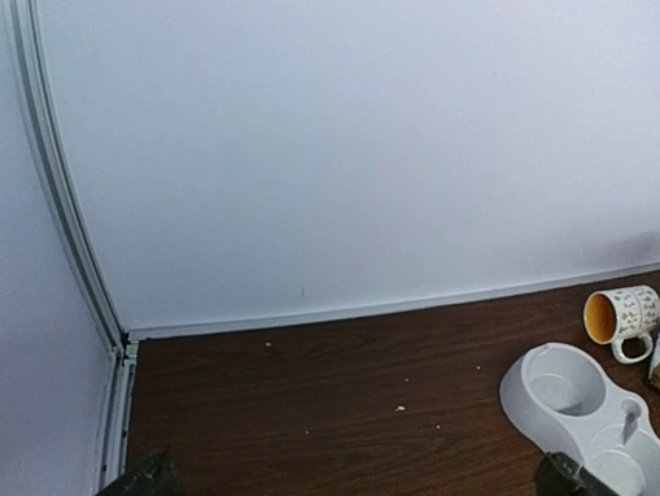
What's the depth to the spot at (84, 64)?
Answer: about 425 mm
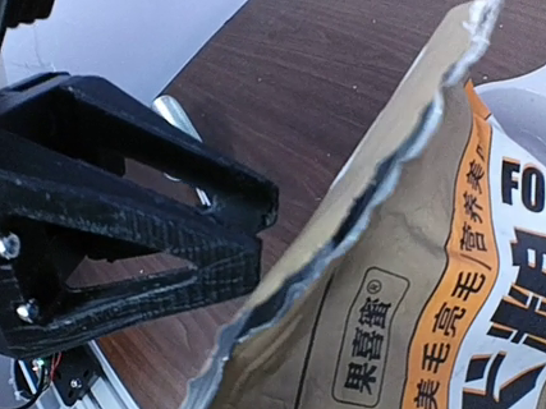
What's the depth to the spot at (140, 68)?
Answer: about 627 mm
